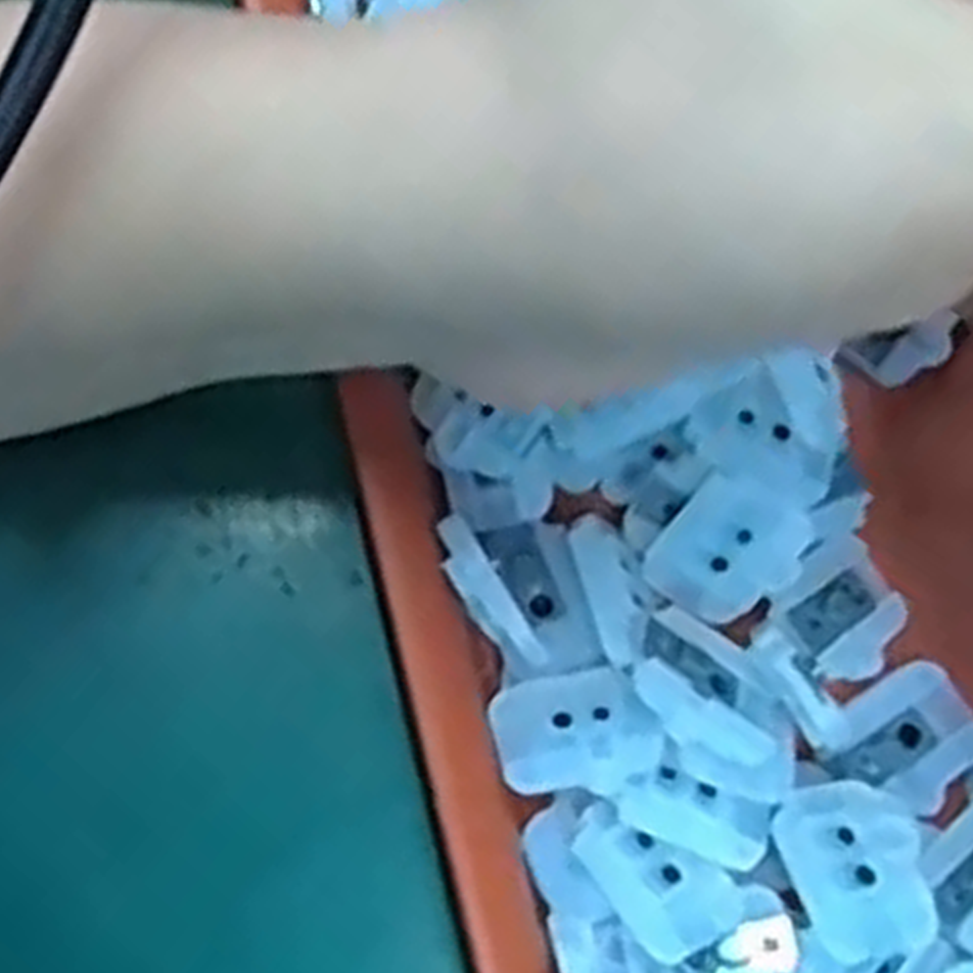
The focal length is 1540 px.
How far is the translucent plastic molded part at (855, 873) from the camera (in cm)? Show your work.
Edges: (850, 781), (850, 966)
Real size ≈ 2.4 cm
Apparent size = 966 - 781 = 185 px
Distance = focal length · real size / apparent size = 1540 · 2.4 / 185 = 20.0 cm
